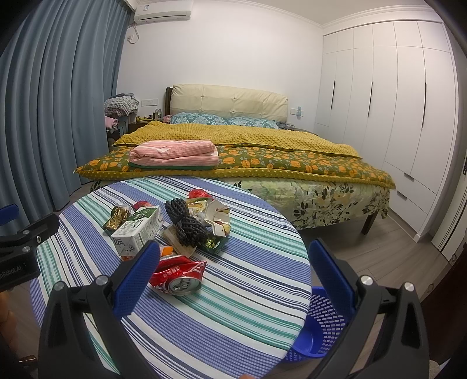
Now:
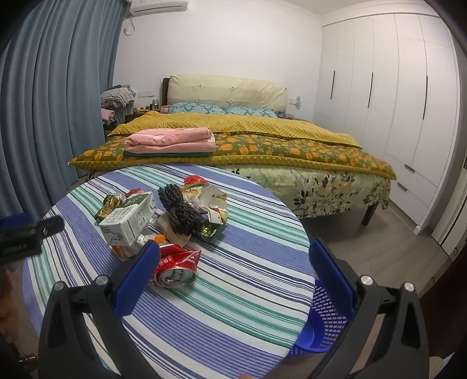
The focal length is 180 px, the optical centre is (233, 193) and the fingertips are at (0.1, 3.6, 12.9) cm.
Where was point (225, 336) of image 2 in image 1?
[228, 339]
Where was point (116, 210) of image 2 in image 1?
[126, 223]
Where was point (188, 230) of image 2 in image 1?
[194, 242]
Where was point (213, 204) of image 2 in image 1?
[217, 218]
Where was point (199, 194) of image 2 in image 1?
[204, 208]
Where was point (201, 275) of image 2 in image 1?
[206, 284]
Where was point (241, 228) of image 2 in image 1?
[243, 240]
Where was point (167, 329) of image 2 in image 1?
[174, 332]
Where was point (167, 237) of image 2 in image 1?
[174, 248]
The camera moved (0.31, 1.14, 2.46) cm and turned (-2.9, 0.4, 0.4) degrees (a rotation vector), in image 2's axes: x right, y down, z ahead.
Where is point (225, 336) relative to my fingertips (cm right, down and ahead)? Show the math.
Match in image 1: (228, 339)
Lens distortion: too large to triangulate
Depth ≈ 17.6 cm
Right of the camera ≈ -1.0 cm
Down from the camera ≈ 18.4 cm
Offset = (right, down, depth) - fingertips = (-1.0, 18.4, 17.6) - (0.1, 3.6, 12.9) = (-1.1, 14.8, 4.7) cm
Between the fingers? no
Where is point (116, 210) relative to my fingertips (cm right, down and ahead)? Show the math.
Match in image 1: (126, 223)
Lens distortion: too large to triangulate
Depth ≈ 24.4 cm
Right of the camera ≈ -18.8 cm
Down from the camera ≈ 2.9 cm
Offset = (right, down, depth) - fingertips = (-18.8, 2.9, 24.4) - (0.1, 3.6, 12.9) = (-18.9, -0.7, 11.5) cm
Between the fingers? no
